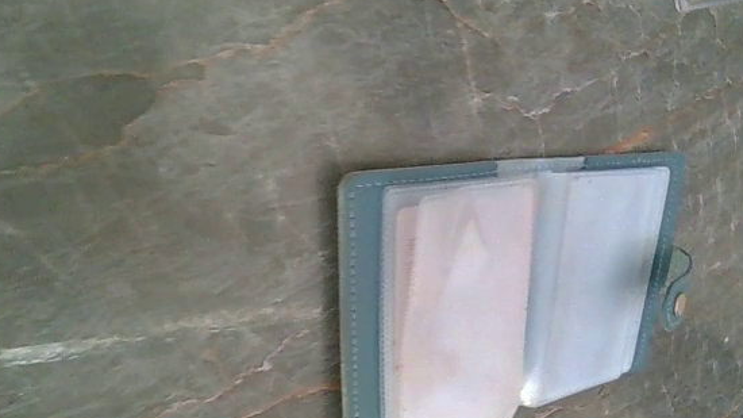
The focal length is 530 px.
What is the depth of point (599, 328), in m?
0.226
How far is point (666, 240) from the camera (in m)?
0.237
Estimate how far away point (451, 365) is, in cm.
18.2
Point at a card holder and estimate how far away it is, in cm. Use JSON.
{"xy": [503, 282], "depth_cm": 18.3}
